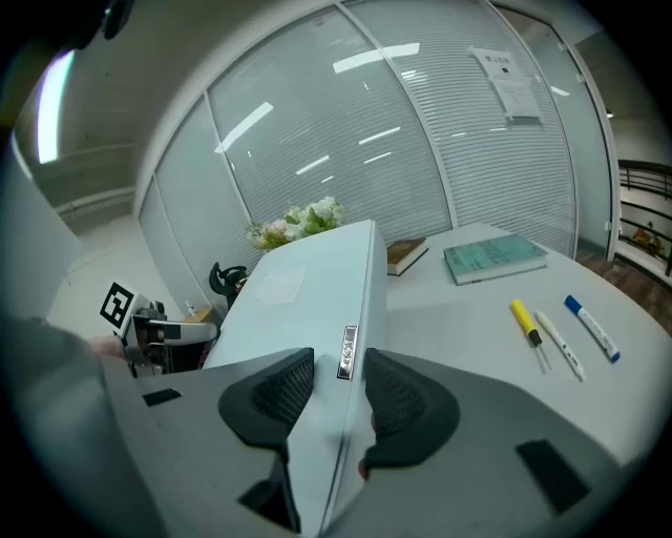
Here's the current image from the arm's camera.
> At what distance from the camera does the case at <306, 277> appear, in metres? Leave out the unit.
0.165
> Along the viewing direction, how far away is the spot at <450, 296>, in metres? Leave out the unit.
0.320
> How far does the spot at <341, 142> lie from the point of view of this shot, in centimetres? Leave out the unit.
67.1
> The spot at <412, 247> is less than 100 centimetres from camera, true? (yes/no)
yes
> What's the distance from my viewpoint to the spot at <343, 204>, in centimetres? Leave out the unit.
80.3
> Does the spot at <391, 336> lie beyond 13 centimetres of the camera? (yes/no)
yes
